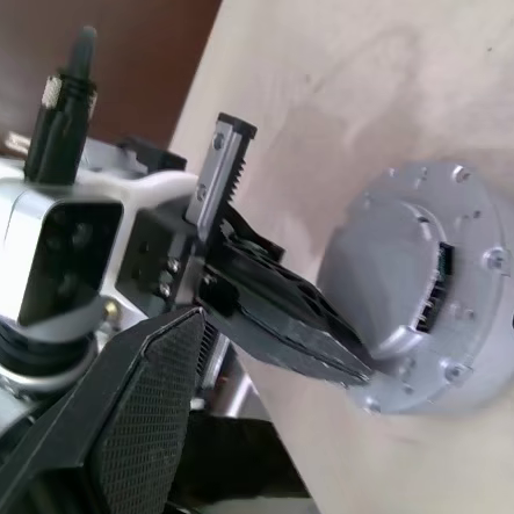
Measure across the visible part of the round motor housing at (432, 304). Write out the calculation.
Real size ≈ 8.3 cm
Edge pixels: (428, 163), (436, 411)
Apparent size = √((436 − 428)² + (411 − 163)²) = 248 px
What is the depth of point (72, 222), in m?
0.130
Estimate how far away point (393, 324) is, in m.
0.146
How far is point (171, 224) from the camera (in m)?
0.156
